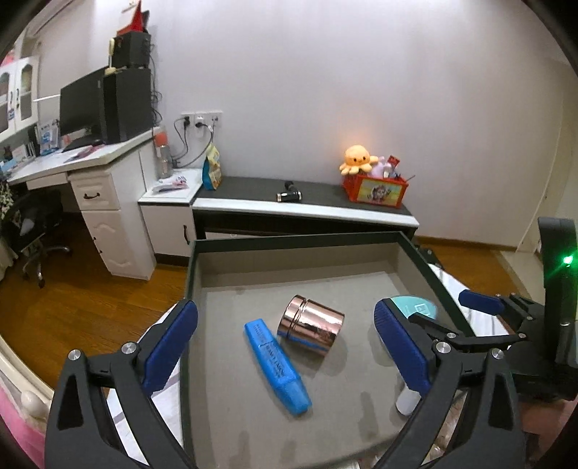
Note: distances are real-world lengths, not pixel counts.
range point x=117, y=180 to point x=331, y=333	99 centimetres
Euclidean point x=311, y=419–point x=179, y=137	135 centimetres
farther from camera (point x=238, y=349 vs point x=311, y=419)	point x=238, y=349
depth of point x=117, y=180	73 centimetres
